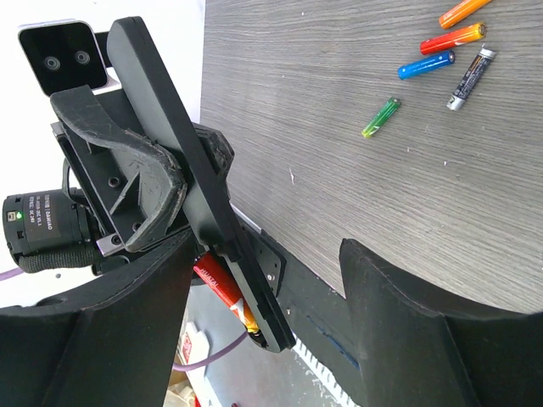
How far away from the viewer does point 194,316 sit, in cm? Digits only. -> 80.3
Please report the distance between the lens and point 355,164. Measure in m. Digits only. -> 0.331
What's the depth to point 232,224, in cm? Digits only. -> 13.5
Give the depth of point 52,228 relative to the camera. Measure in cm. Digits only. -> 23.7
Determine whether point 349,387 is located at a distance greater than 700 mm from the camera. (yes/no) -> no
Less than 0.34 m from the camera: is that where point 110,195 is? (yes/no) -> yes
